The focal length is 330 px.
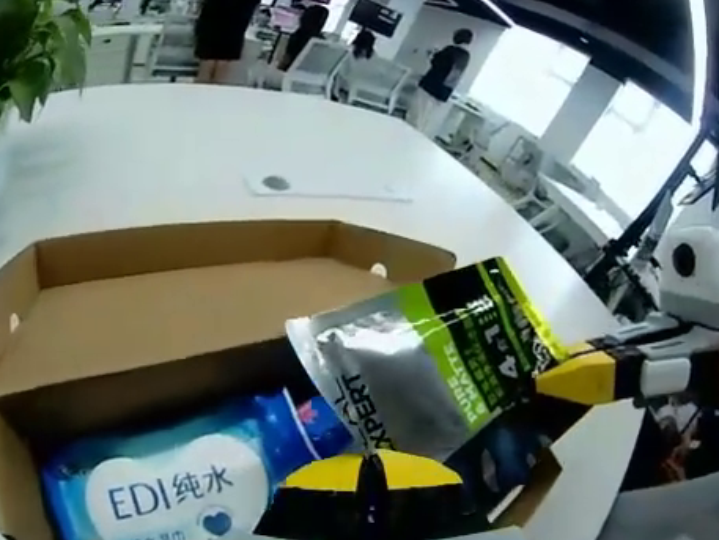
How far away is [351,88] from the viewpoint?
2959 millimetres

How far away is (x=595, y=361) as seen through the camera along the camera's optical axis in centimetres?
14.1

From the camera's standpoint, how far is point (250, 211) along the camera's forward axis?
0.389 meters

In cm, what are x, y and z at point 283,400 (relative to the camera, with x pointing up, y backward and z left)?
(-7.3, -17.6, 4.4)

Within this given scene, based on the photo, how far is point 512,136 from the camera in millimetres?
4516

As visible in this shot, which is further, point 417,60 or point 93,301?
point 417,60

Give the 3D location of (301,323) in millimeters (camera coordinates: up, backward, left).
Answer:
(-20, -123, 22)

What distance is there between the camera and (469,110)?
165.78 inches

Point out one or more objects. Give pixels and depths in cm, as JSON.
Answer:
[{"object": "round white table", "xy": [175, 136], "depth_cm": 47.5}, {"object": "flat white strip", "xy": [315, 186], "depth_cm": 49.6}, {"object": "blue wipes pack", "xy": [165, 498], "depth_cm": 12.0}]

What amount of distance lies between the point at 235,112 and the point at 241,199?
37.0 cm

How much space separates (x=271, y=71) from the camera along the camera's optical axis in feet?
7.180

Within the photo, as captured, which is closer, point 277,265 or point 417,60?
point 277,265

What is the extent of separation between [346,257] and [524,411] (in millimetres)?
224

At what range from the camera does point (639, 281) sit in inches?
26.17

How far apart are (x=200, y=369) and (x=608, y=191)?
534.5 cm

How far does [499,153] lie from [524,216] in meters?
2.953

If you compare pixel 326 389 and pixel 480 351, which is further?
pixel 480 351

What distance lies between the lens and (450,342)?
0.490ft
